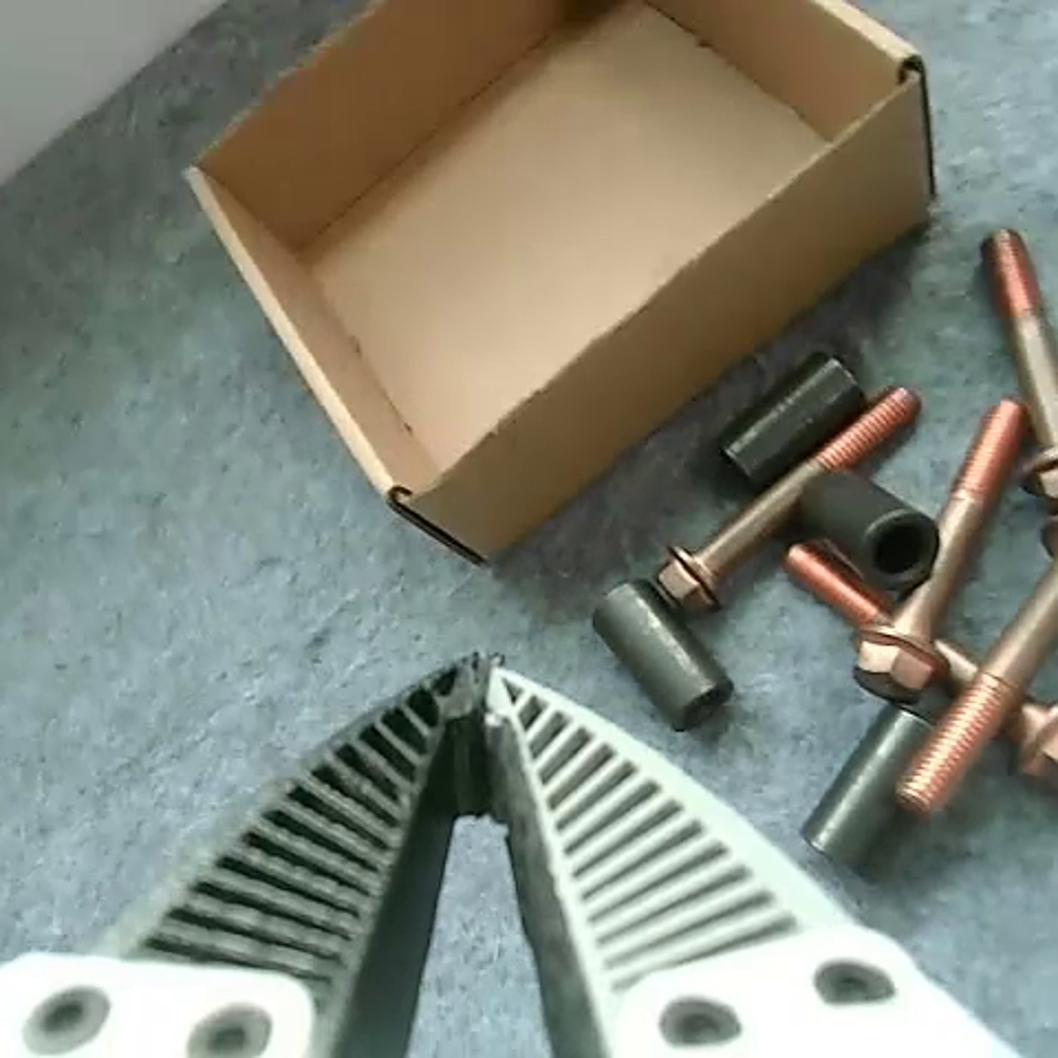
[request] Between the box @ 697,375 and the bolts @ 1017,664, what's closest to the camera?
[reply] the bolts
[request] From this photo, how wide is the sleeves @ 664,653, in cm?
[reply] about 1.7 cm
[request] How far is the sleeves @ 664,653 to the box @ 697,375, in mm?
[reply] about 74 mm
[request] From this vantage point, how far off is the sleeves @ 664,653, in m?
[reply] about 0.229 m
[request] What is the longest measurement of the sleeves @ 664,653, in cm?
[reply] about 3.5 cm
